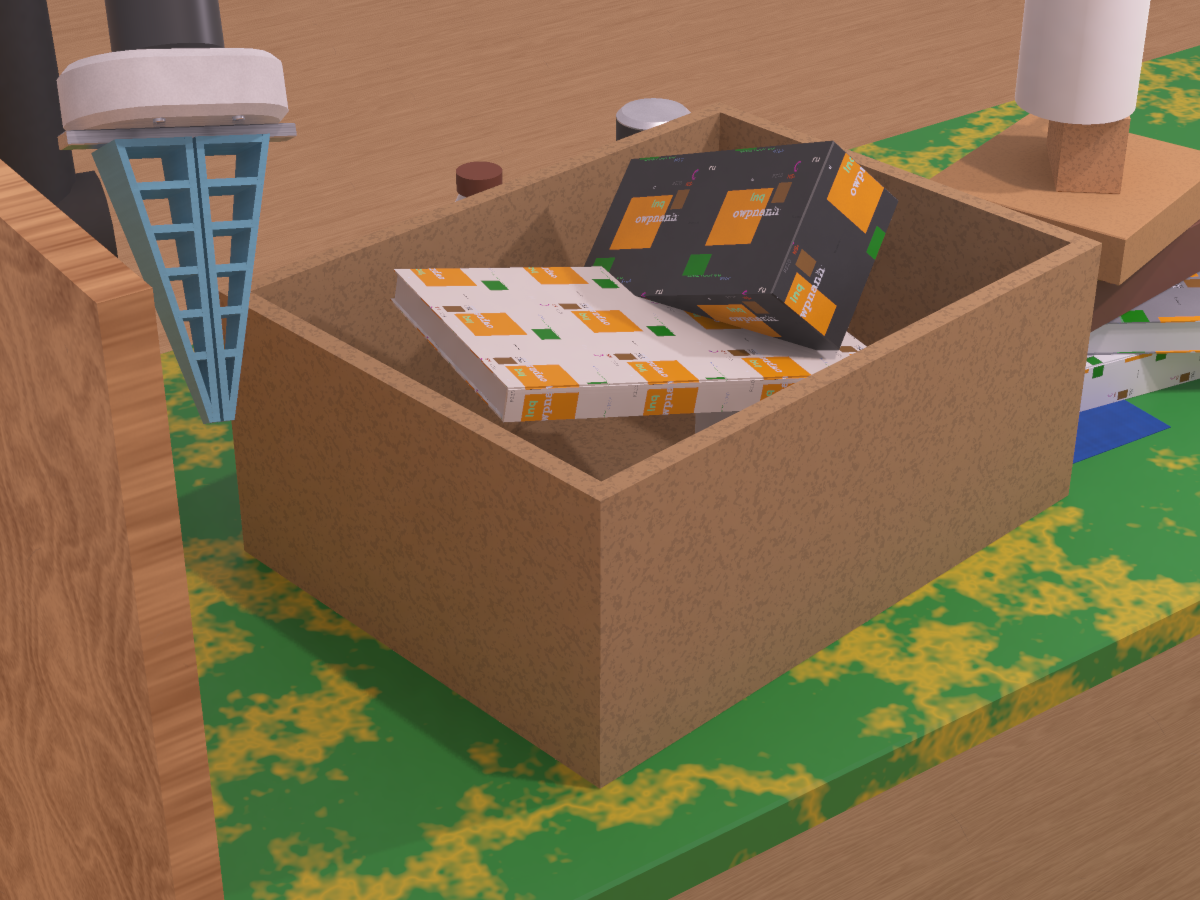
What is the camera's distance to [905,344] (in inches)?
44.00

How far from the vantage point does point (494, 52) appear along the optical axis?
14.214 feet

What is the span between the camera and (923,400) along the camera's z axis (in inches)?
45.31

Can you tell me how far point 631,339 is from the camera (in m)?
1.16

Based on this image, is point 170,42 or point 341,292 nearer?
point 170,42

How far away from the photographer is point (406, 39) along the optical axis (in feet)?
14.42

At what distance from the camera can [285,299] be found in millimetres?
1189

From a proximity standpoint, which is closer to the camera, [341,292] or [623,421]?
[341,292]

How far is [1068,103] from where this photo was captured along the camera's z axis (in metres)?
1.34

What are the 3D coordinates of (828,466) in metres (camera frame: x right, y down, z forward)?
(0.118, 0.009, 1.109)

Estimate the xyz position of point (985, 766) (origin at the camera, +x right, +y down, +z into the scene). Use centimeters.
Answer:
(43.1, 35.4, 239.1)

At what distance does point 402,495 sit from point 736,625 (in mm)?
185

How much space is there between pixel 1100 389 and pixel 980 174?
16.2 centimetres

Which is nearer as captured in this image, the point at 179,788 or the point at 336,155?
the point at 179,788

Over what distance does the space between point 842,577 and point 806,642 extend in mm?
40

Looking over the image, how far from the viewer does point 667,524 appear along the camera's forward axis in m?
1.03

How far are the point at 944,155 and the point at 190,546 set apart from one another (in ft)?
2.59
